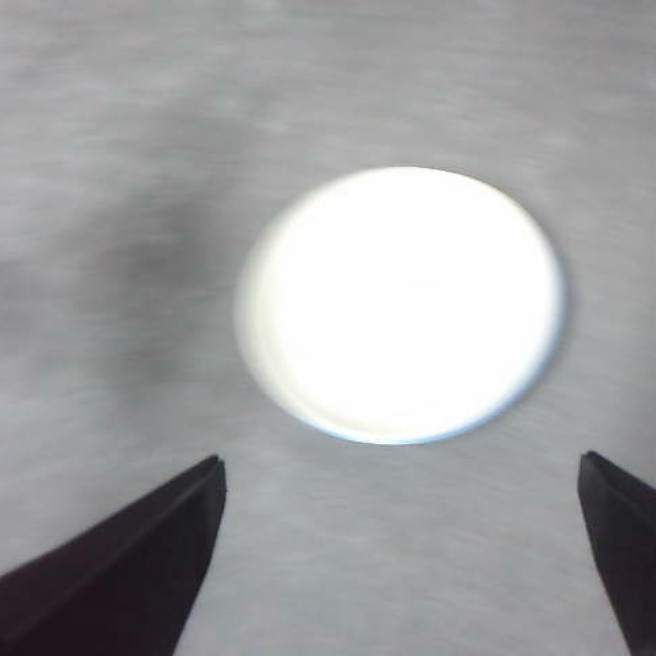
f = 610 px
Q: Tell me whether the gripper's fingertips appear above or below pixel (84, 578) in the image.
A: above
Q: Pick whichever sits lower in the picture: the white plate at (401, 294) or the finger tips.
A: the finger tips
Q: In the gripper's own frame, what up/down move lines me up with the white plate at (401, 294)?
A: 2.6 inches down
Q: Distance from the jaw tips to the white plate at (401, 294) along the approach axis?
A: around 12.3 inches
